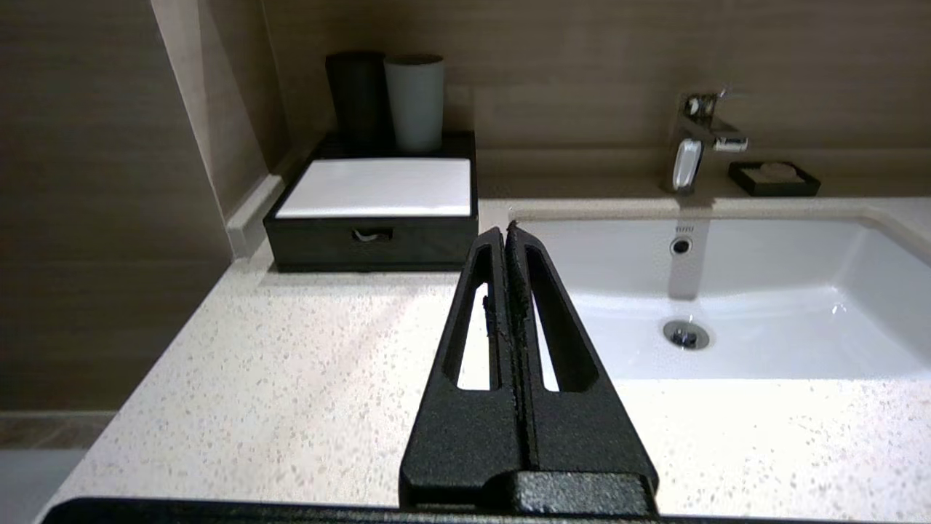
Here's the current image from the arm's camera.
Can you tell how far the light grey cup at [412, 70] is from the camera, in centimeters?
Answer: 54.5 cm
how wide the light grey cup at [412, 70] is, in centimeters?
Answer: 6.5 cm
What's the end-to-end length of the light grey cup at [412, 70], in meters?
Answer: 0.122 m
